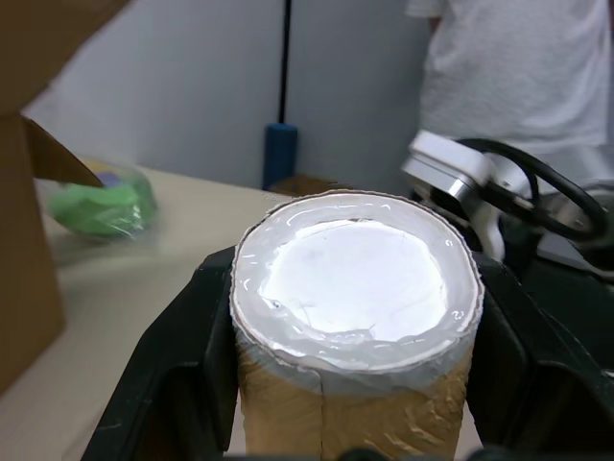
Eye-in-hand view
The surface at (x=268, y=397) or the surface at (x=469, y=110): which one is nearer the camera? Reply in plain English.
Looking at the surface at (x=268, y=397) and the surface at (x=469, y=110), the camera sits closer to the surface at (x=268, y=397).

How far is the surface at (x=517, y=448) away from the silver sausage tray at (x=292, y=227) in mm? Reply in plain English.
This photo doesn't show any silver sausage tray.

